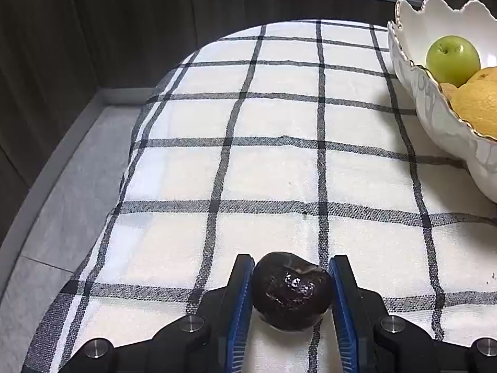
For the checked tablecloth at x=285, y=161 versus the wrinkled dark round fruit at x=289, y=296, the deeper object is the checked tablecloth.
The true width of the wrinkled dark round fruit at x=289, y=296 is 29 mm.
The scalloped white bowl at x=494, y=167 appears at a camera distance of 137 mm.
